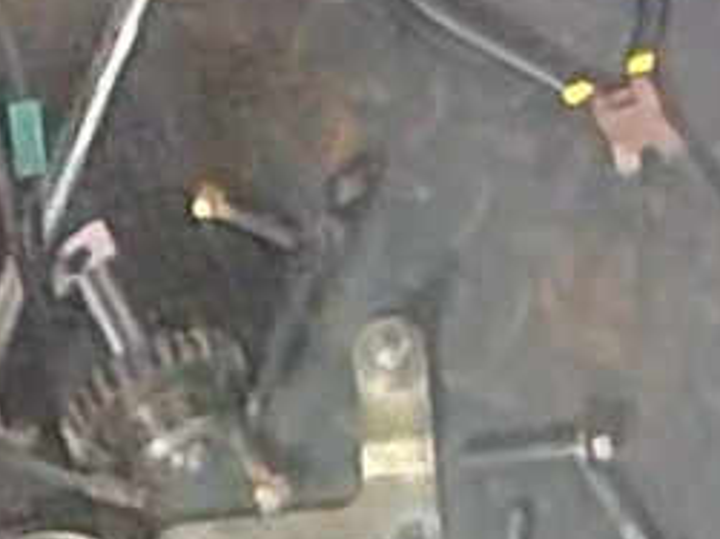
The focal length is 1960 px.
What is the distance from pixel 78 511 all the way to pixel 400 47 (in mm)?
192

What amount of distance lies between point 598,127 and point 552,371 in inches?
3.35

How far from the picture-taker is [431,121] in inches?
26.79

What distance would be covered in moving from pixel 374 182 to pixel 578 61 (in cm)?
8.3

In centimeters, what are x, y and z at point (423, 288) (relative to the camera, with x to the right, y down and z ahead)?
(2.2, 0.6, 67.2)

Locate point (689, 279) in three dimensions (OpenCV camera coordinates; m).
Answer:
(0.112, 0.003, 0.668)

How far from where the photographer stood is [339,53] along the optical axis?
2.251 feet

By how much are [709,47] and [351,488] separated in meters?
0.198

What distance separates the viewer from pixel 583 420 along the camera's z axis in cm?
65.9

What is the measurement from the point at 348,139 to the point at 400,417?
9.9 cm

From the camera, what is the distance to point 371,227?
0.677m

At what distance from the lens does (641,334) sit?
665 mm

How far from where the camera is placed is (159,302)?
2.178 feet

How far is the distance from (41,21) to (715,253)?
247 mm

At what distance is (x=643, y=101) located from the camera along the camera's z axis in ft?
2.207

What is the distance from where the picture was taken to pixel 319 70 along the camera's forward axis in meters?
0.686

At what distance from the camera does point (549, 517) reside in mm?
654

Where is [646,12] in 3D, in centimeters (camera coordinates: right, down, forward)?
(10.1, -9.0, 68.5)
